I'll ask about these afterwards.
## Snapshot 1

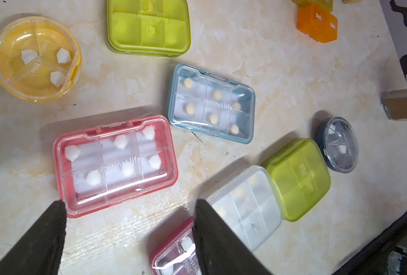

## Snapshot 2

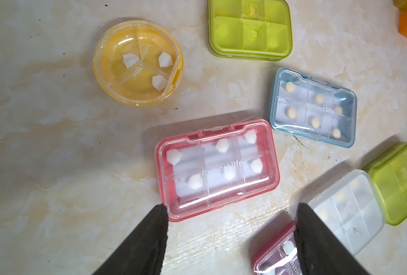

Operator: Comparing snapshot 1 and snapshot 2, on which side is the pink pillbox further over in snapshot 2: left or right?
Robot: Right
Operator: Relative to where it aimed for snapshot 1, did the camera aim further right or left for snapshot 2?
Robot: Left
